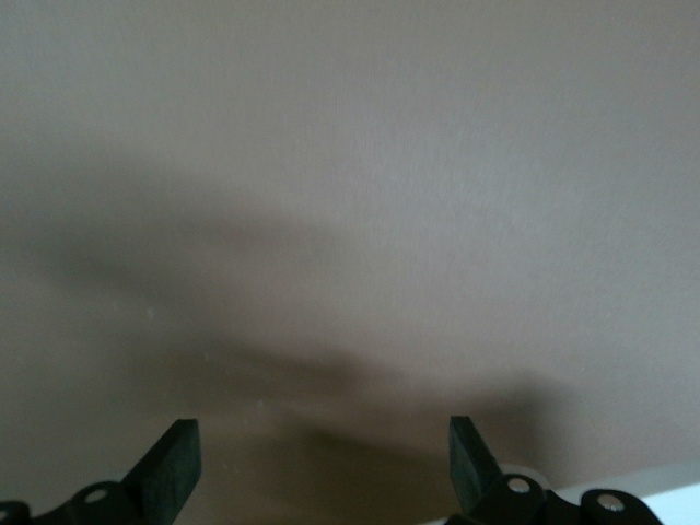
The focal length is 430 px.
Looking through the camera, the spot at pixel (177,68) is about 7 inches away.
The distance from the camera to the spot at pixel (506,303) is 8 inches.
From the lens, the spot at pixel (176,416) is about 8 inches away.
The direct distance between the spot at pixel (176,416) and the spot at pixel (177,68) works out to 6 inches.
Looking through the camera, the spot at pixel (293,300) is about 8 inches away.
